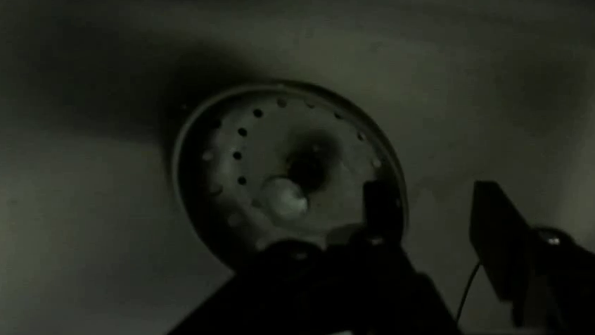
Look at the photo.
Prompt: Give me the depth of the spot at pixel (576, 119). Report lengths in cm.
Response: Around 27.5cm.

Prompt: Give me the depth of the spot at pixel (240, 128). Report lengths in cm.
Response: Around 17.6cm.

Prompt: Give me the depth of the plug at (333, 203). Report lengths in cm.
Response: Around 18.1cm.

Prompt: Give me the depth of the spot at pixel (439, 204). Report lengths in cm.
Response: Around 25.8cm.

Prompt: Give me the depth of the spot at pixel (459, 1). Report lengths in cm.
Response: Around 20.5cm.

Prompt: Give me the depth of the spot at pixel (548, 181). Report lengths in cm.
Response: Around 28.8cm.

